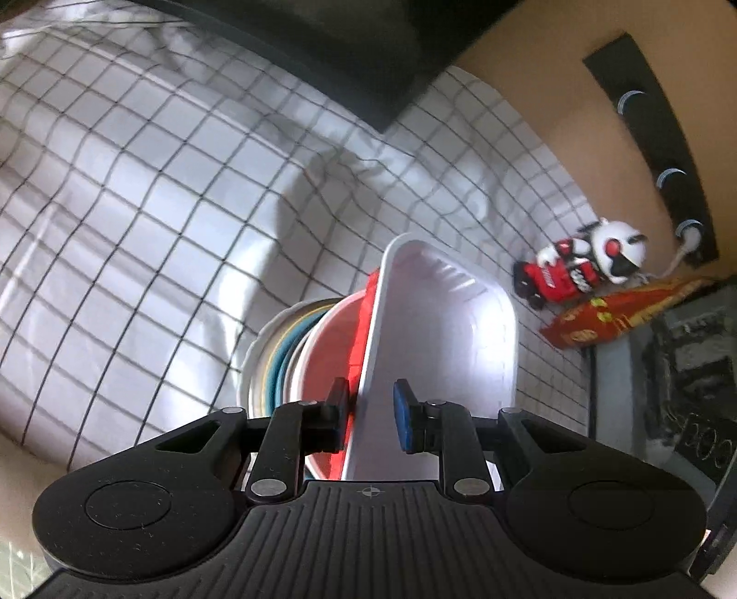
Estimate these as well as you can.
Prompt: Along the viewing direction, how far away is the spot at pixel <290, 480>? Tell me briefly.
Response: Depth: 6.3cm.

Prompt: The red snack bag at <617, 313> and the white rectangular tray at <443, 341>: which one is nearer to the camera? Answer in a sentence.
Response: The white rectangular tray is nearer the lens.

Prompt: is the spot at pixel <489, 259> further away than 30cm from cam
Response: Yes

Prompt: Which is closer to where the photo was taken from, the spot at pixel <649, 316> or the spot at pixel <333, 280>? Answer in a sentence.
Response: The spot at pixel <333, 280> is in front.

Prompt: Given the spot at pixel <173, 255> and the spot at pixel <333, 139>, return the one farther from the camera. Answer in a sentence.
Response: The spot at pixel <333, 139> is further.

